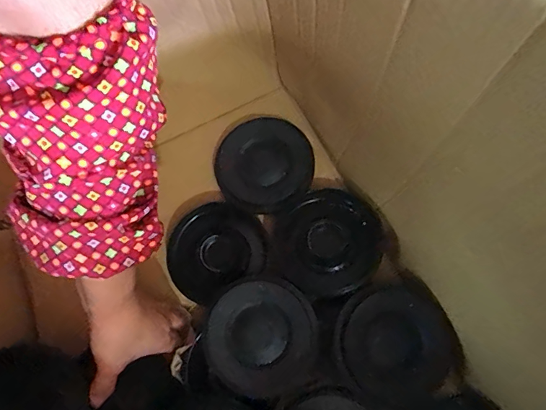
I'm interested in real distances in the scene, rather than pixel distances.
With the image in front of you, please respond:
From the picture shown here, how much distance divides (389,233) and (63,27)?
1.240 feet

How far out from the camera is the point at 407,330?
461mm

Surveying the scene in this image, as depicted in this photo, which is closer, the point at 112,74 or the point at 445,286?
the point at 112,74

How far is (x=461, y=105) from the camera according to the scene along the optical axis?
0.940ft

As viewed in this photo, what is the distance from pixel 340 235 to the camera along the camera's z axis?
499 mm

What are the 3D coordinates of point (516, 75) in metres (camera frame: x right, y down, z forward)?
(0.127, -0.068, 0.225)

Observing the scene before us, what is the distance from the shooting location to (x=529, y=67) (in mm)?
214

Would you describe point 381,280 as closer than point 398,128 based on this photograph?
No

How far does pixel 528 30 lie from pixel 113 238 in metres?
0.292

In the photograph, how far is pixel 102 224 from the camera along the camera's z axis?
30.3 cm

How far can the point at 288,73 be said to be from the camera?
52.3cm

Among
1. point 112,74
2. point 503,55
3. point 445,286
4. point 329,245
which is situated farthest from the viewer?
point 329,245

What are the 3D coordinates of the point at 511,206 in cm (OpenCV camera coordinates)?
(17.3, 0.1, 31.2)

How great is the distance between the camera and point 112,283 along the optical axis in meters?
0.363

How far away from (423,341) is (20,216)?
0.407m

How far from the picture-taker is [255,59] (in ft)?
1.657

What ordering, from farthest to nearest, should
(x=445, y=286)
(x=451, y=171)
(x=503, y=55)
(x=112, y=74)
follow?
(x=445, y=286) → (x=451, y=171) → (x=112, y=74) → (x=503, y=55)

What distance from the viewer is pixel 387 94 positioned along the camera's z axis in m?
0.356

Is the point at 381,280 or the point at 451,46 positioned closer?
the point at 451,46

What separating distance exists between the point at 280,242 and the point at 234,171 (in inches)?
4.23

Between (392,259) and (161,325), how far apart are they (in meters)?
0.260

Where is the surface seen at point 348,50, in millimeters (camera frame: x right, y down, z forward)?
(64, -132, 363)

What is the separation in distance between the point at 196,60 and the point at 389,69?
0.249 m
